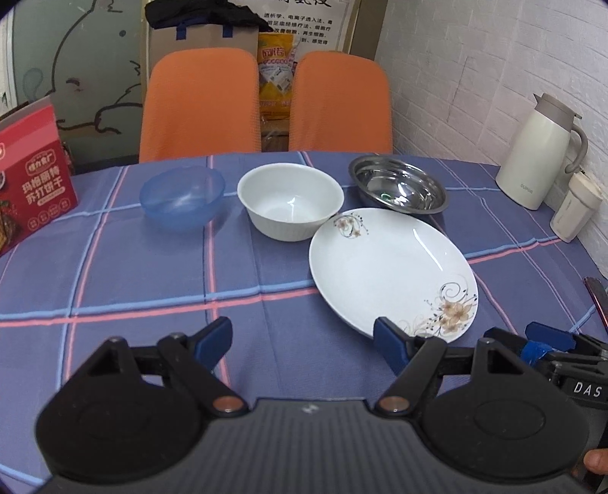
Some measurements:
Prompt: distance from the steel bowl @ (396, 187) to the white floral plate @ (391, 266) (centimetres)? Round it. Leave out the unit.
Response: 15

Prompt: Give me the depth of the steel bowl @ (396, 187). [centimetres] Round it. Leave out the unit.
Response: 39

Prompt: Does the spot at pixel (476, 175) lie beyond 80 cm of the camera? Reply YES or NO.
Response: NO

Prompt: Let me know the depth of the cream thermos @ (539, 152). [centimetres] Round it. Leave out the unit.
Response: 41

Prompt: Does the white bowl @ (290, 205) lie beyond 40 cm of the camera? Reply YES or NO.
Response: NO

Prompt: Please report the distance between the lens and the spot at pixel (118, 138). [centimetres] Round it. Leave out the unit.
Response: 107

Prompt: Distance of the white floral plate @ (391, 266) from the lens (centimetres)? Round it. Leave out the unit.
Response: 30

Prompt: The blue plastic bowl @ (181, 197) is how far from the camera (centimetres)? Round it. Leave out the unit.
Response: 32

